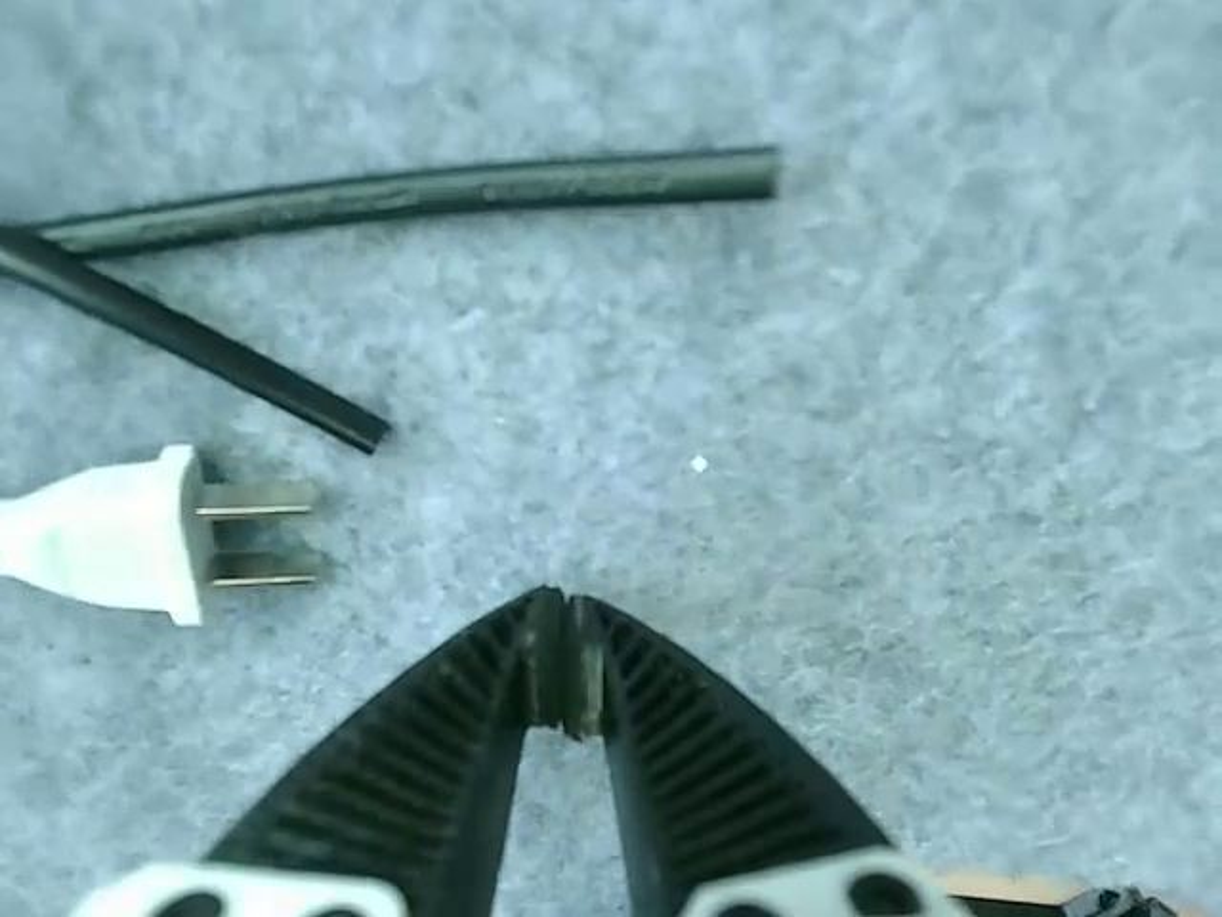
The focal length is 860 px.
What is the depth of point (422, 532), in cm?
12.4
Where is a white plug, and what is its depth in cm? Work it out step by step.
Pixel: (117, 535)
Opposite edges: (157, 459), (157, 610)
Apparent size = 610 - 459 = 151 px
Real size ~ 2.1 cm
Depth = focal length * real size / apparent size = 860 * 2.1 / 151 = 12.0 cm
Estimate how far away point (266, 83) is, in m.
0.093
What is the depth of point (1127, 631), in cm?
13.6
